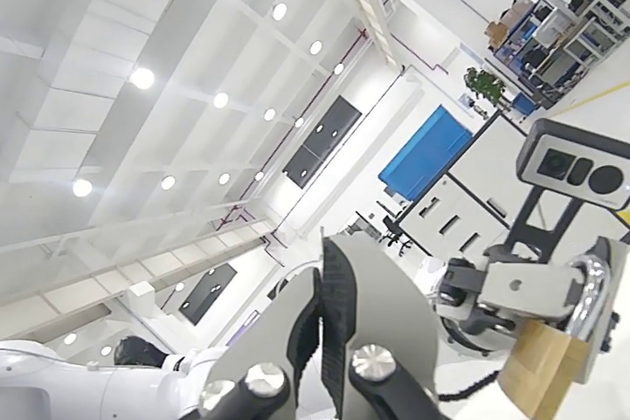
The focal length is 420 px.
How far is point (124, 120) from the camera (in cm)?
406.2
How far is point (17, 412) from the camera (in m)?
0.493
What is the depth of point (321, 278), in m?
0.123
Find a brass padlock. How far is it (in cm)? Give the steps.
Location: (545, 370)
Edge pixels: (514, 403), (612, 276)
Size in pixels = sqrt((612 - 514)**2 + (403 - 276)**2) = 160 px
True size ~ 6.0 cm
Distance = focal length * true size / size in pixels = 420 * 6.0 / 160 = 15.8 cm
